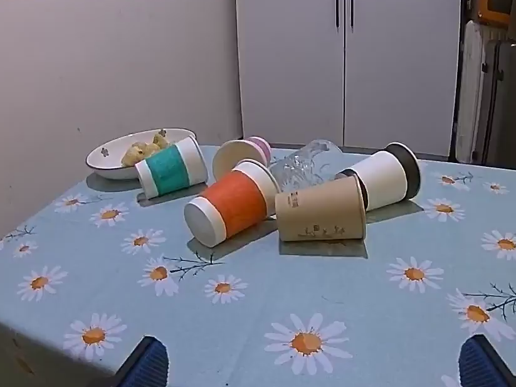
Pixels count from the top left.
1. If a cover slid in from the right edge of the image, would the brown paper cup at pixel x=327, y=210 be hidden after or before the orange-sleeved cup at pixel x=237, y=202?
before
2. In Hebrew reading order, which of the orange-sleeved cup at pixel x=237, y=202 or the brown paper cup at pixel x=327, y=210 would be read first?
the brown paper cup
